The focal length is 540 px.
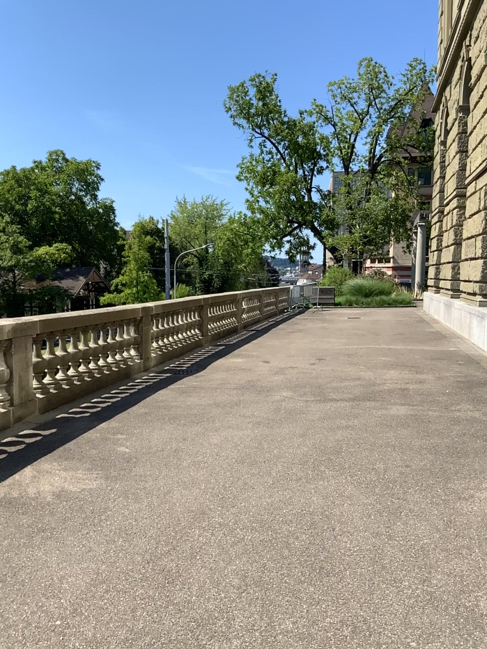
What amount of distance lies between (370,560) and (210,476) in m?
1.47

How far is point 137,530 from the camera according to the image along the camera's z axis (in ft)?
10.4

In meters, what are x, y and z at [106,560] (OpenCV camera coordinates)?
(-0.71, 1.27, 2.83)

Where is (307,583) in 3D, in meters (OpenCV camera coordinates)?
(0.31, 1.26, 2.57)

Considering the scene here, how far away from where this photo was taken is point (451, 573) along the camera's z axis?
2.66 metres

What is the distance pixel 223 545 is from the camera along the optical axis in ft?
9.71

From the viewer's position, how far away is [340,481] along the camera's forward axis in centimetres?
384

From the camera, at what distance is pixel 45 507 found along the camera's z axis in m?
3.55

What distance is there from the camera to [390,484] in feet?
12.4

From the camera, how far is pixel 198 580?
103 inches

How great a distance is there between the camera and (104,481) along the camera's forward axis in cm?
393

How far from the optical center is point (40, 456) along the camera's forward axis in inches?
185

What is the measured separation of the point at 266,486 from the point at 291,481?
0.21m

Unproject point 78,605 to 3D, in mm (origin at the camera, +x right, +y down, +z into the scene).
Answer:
(-732, 1290, 2426)

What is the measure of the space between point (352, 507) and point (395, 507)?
0.87 ft
